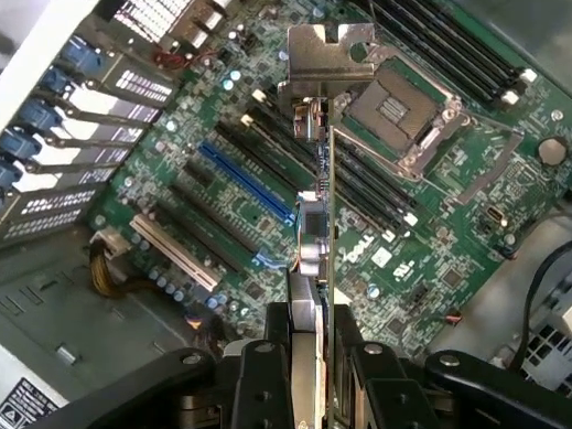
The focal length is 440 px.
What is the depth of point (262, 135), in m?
0.340
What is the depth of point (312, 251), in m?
0.146
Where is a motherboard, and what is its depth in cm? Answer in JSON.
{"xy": [212, 183], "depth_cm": 35.2}
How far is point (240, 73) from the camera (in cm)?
34.4
